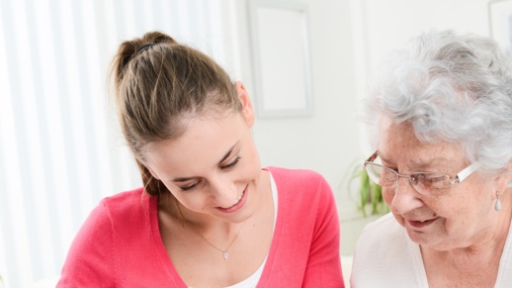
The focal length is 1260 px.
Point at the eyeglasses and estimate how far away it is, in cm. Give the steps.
Position in the image: (414, 178)
Opposite edges: (366, 172), (467, 178)
Size in pixels = √((467 − 366)² + (178 − 172)²) = 101 px
True size ≈ 11.5 cm
Depth = focal length × true size / size in pixels = 1260 × 11.5 / 101 = 143.5 cm
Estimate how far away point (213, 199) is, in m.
1.519
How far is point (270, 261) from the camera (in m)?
1.658
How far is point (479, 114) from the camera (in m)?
1.407
